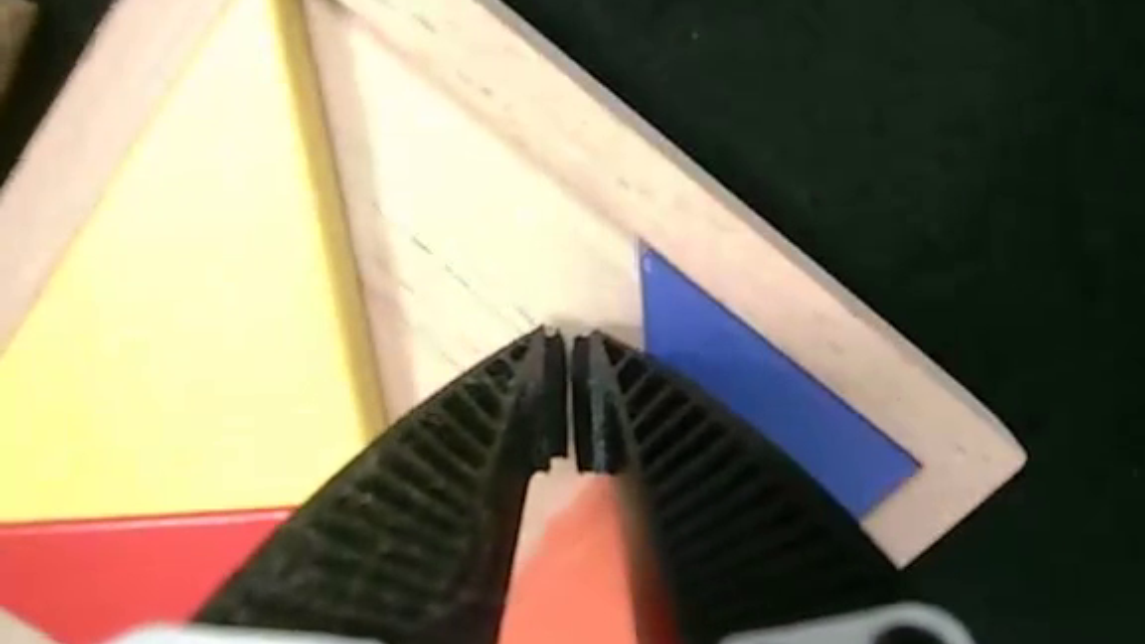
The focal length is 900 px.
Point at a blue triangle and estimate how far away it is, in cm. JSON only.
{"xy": [696, 334], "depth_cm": 12.0}
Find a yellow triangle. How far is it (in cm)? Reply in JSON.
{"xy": [187, 372], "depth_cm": 11.8}
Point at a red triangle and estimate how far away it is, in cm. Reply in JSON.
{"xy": [90, 581], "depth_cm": 12.8}
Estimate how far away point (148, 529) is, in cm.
12.5
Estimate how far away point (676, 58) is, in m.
0.111
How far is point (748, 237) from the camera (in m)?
0.113
